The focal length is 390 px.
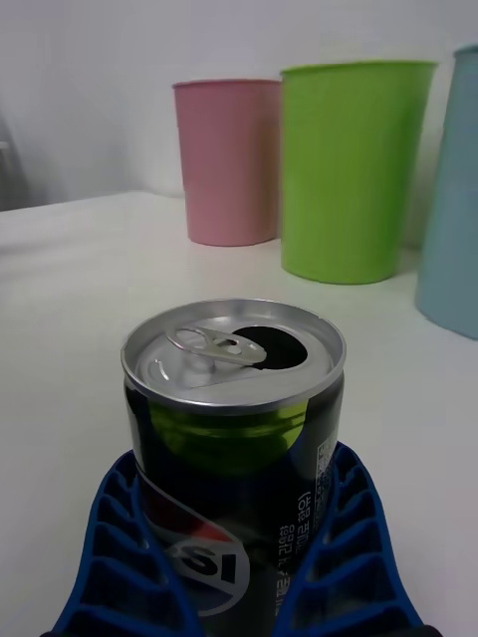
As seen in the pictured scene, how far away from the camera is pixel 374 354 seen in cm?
32.7

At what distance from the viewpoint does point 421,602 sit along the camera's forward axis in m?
0.16

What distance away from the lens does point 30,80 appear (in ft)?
4.40

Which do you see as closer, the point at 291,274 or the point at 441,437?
the point at 441,437

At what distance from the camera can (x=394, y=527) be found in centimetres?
18.9

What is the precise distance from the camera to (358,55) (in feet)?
1.75

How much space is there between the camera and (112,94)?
3.293ft

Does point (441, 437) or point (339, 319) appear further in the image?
point (339, 319)

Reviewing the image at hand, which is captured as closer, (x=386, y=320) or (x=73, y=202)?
(x=386, y=320)

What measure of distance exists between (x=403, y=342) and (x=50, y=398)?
292 millimetres

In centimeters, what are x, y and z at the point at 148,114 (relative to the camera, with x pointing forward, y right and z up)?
(92.1, -20.4, 49.0)

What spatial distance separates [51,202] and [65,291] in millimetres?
1330

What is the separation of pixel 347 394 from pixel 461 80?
258mm

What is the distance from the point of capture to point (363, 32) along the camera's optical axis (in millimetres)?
518

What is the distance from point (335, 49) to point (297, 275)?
1.130 feet

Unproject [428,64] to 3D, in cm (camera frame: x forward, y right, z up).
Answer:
(37.0, 18.6, 24.7)

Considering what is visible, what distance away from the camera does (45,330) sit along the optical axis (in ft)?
1.24

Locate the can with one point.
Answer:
[235, 418]
